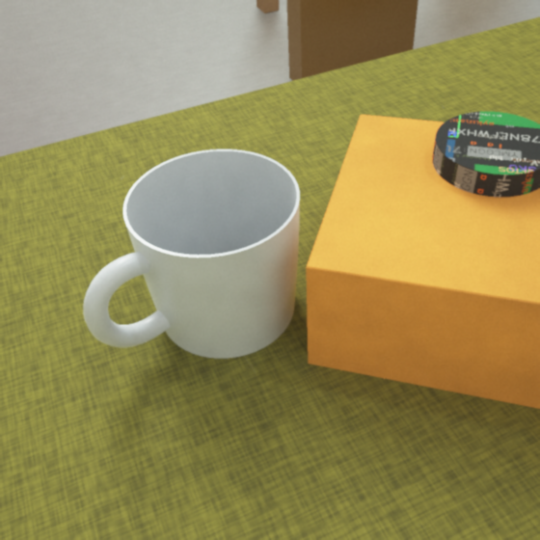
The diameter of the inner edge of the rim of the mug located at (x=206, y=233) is 74 millimeters.
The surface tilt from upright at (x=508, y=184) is 0 deg.
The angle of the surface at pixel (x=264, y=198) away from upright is 3 deg.
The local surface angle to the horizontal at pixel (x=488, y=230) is 0 deg.
